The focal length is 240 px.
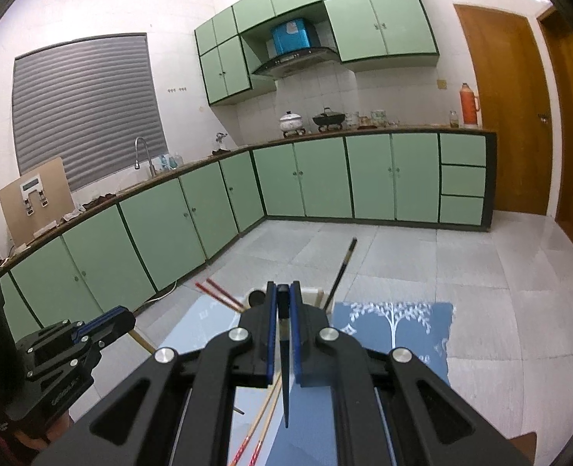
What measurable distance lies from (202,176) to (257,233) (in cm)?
77.3

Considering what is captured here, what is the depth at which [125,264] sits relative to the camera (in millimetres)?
1272

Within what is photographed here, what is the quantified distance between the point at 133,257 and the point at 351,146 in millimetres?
1762

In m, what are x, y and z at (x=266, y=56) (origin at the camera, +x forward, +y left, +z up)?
(2.066, 0.215, 1.944)

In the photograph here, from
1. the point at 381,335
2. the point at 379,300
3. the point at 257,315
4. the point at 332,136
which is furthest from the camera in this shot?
the point at 332,136

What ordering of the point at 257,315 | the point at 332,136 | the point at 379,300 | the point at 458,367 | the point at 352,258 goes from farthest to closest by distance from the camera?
1. the point at 332,136
2. the point at 352,258
3. the point at 379,300
4. the point at 458,367
5. the point at 257,315

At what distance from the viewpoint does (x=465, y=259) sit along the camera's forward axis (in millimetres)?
1216

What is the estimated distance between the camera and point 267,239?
2071 mm

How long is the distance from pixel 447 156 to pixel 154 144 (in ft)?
8.041

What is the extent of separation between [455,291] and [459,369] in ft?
1.621

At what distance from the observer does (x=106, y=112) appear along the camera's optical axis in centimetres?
138.5

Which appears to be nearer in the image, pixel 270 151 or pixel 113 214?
pixel 113 214

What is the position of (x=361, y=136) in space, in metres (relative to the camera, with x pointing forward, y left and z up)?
(1.616, -0.564, 0.726)

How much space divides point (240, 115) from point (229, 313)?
8.998ft

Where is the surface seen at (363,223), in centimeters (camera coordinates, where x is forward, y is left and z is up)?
(197.0, -66.0, 8.1)

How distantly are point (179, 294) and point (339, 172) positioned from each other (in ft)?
5.084

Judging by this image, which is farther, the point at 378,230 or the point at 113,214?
the point at 378,230

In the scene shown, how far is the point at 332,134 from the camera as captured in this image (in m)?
1.726

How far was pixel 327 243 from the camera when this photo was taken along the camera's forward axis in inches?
70.24

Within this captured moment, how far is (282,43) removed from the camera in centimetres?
170.5

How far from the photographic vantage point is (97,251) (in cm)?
110.0

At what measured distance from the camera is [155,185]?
54.95 inches

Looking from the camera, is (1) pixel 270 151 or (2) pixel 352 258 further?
(1) pixel 270 151
